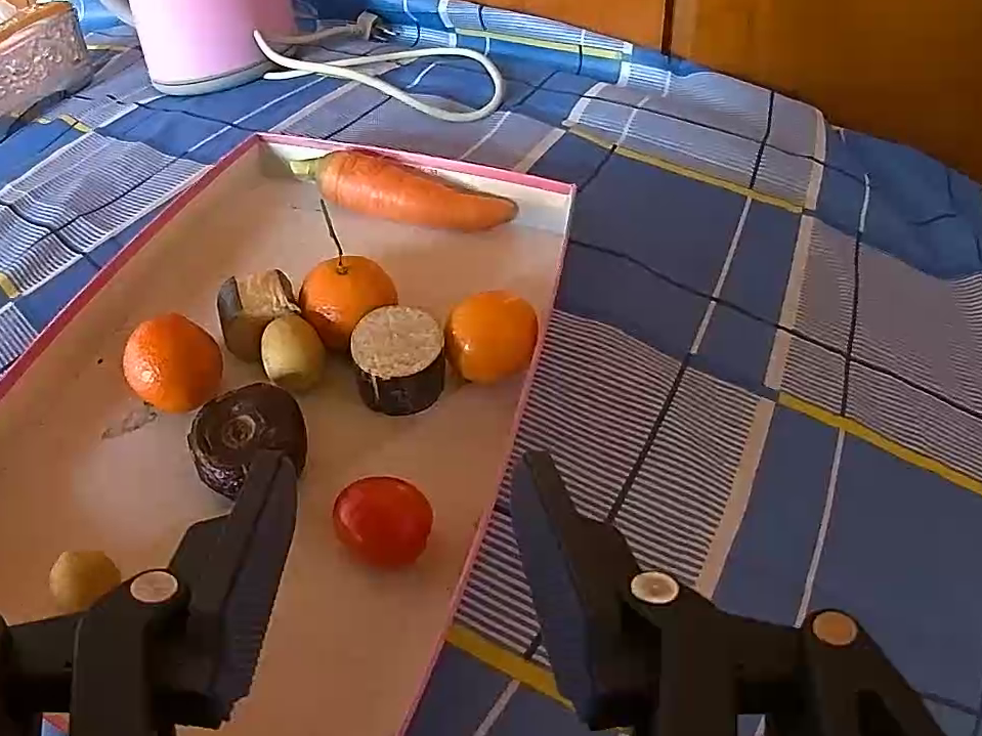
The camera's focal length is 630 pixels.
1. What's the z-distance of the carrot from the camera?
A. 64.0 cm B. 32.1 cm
B. 32.1 cm
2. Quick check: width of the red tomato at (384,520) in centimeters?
3.1 cm
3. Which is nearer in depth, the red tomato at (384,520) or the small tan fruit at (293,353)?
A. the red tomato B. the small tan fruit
A. the red tomato
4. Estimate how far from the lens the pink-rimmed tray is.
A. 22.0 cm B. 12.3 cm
A. 22.0 cm
